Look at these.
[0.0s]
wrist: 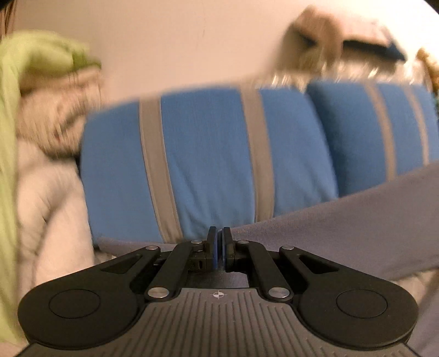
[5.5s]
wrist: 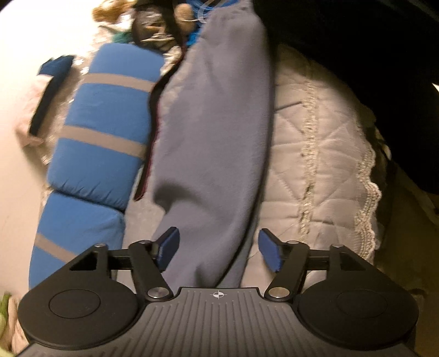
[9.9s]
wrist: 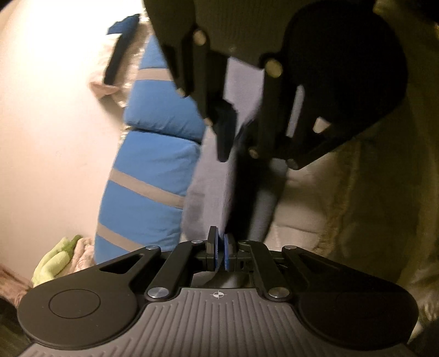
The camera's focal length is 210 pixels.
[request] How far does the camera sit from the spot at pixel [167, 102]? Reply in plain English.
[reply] Seen from the camera, the spot at pixel [167, 102] lies at a depth of 609 millimeters.
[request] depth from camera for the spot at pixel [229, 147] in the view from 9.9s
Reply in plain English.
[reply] Relative to the camera, the spot at pixel [229, 147] in the view from 9.9s sits at a depth of 143 millimeters.
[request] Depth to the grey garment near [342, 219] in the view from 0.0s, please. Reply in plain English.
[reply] The depth of the grey garment near [342, 219] in the view from 0.0s is 170 millimeters.
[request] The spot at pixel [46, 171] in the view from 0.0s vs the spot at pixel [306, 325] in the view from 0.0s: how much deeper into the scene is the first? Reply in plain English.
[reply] Measured from the camera, the spot at pixel [46, 171] in the view from 0.0s sits behind the spot at pixel [306, 325] in the view from 0.0s by 227 millimeters.
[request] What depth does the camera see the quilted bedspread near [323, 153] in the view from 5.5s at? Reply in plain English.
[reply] The z-distance from the camera to the quilted bedspread near [323, 153] in the view from 5.5s is 168 millimeters.
